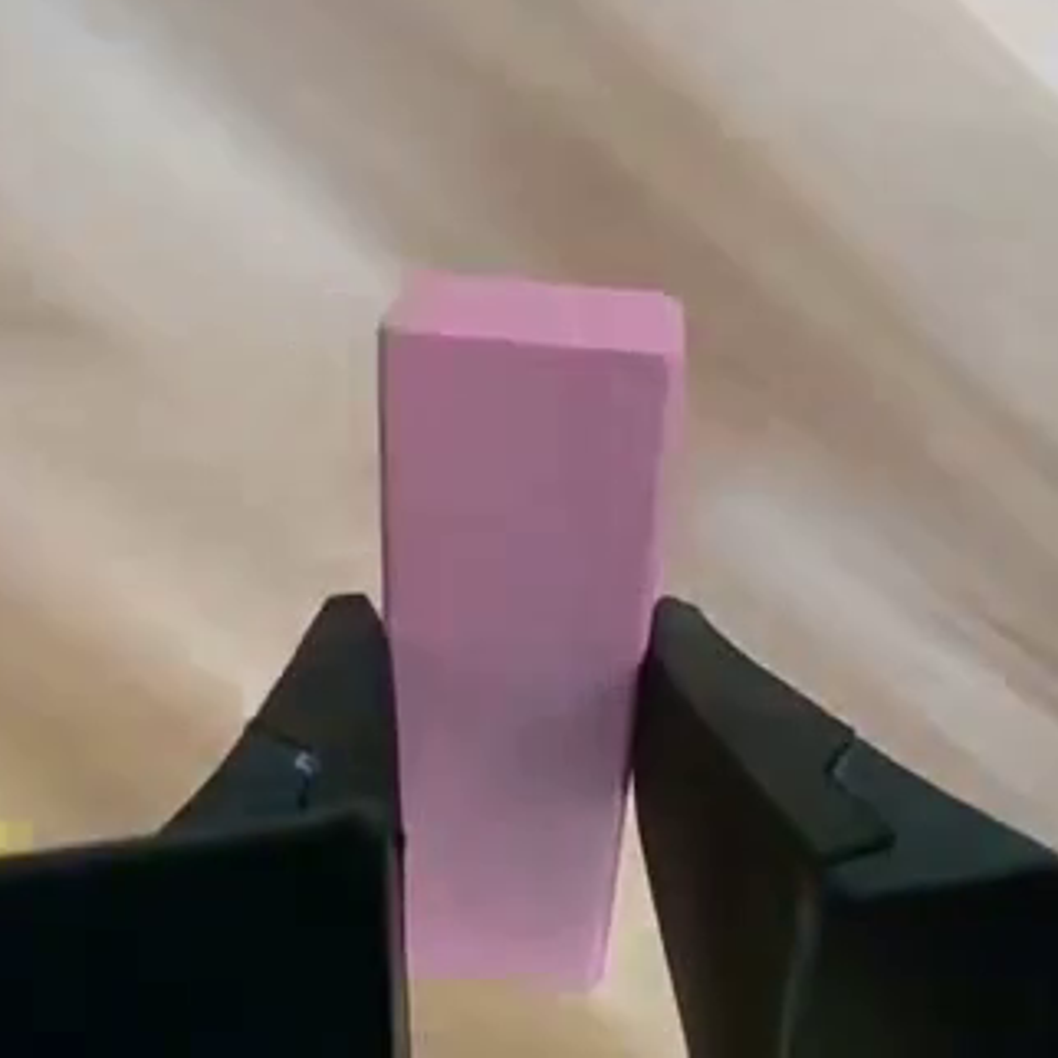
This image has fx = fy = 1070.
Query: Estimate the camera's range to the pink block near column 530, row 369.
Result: I'd say 8 cm.
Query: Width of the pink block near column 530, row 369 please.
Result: 2 cm, roughly.
